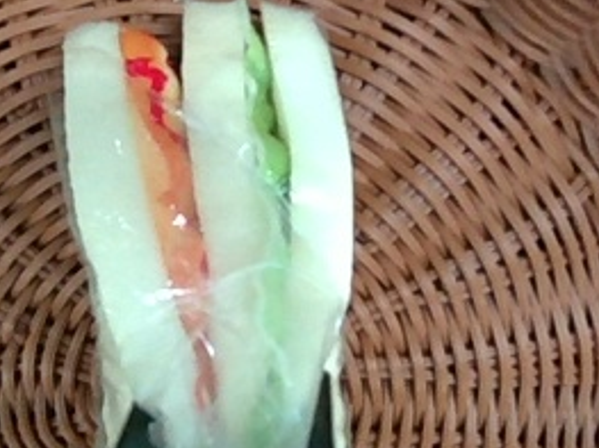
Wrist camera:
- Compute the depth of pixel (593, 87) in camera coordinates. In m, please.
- I'd estimate 0.186 metres.
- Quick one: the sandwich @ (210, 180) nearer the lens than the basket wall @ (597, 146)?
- Yep.
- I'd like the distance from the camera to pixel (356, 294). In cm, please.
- About 20.9 centimetres from the camera.
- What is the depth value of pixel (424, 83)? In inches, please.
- Roughly 7.7 inches from the viewpoint.
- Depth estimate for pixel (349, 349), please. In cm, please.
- It's 21.2 centimetres away.
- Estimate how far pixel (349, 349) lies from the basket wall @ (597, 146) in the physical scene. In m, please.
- Approximately 0.074 metres.
